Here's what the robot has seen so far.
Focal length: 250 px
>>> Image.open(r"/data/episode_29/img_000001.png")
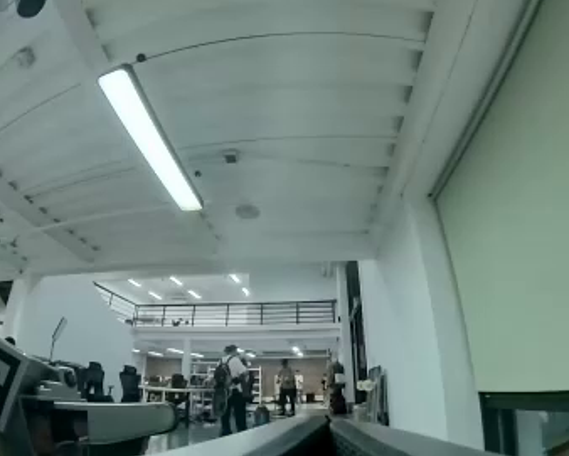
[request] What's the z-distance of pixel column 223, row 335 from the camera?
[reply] 4.30 m.
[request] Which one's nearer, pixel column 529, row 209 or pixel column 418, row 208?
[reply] Pixel column 529, row 209 is nearer.
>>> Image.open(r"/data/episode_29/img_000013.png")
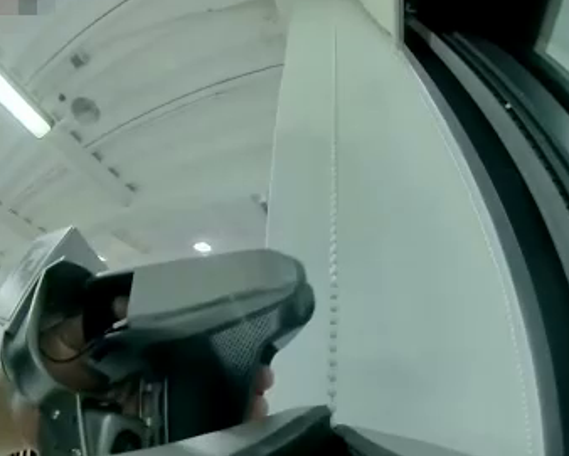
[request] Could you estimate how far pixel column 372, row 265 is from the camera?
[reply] Close to 0.23 m.
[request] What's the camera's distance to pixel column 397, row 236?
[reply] The depth is 0.24 m.
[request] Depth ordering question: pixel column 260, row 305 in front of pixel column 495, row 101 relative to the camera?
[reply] yep
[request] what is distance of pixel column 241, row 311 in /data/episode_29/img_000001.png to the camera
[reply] Around 4.49 m.
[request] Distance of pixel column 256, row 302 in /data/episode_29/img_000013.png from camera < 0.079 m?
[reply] nope
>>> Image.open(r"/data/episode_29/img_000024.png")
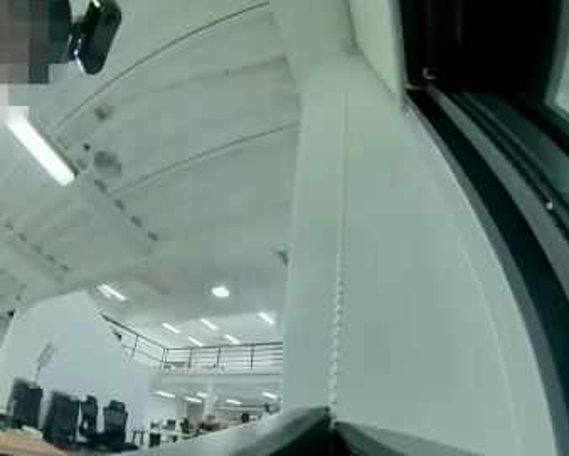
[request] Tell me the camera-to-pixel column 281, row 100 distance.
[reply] Maybe 1.41 m.
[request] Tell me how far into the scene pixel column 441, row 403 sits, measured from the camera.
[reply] 0.15 m or so.
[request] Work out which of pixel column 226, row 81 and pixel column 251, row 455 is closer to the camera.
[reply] The closer one is pixel column 251, row 455.
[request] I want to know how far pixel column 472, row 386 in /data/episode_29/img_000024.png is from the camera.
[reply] Maybe 0.15 m.
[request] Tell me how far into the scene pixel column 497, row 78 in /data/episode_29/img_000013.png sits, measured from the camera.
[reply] Approximately 0.24 m.
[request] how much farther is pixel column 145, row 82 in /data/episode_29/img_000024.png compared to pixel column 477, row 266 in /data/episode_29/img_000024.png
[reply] Looks like 1.14 m.
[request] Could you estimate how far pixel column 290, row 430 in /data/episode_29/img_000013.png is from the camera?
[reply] Maybe 0.07 m.
